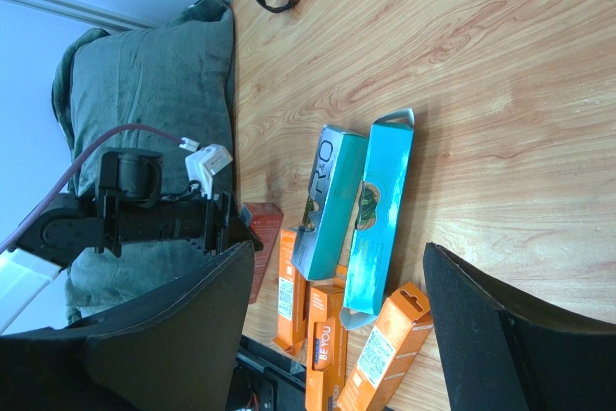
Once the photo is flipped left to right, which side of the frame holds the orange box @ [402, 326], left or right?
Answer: left
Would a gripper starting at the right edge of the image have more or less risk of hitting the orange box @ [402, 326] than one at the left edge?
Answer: more
